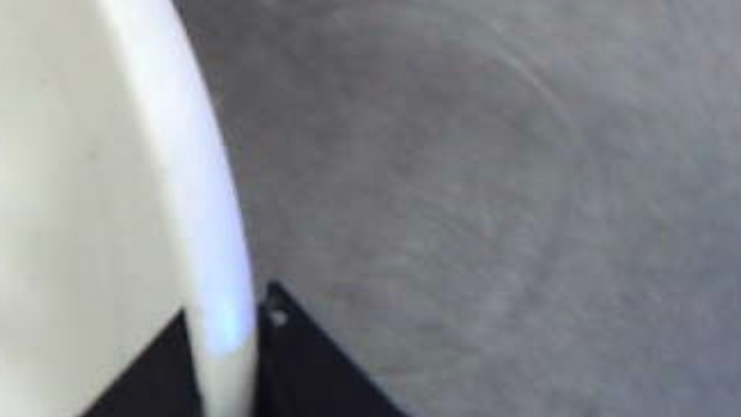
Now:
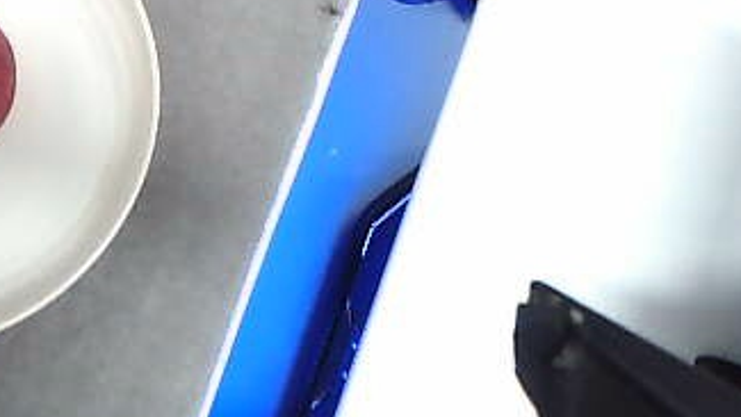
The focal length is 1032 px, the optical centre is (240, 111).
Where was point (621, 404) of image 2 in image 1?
on the gripper
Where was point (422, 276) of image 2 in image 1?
out of view
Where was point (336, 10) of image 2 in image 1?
out of view
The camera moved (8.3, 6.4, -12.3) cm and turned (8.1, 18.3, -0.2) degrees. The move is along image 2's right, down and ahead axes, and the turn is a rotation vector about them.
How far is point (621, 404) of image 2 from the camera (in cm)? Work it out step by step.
Match in image 1: it moves with the camera, so can't triangulate
Depth ≈ 10.4 cm
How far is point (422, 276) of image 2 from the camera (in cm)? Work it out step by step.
Match in image 1: out of view, so can't triangulate
Depth ≈ 41.4 cm
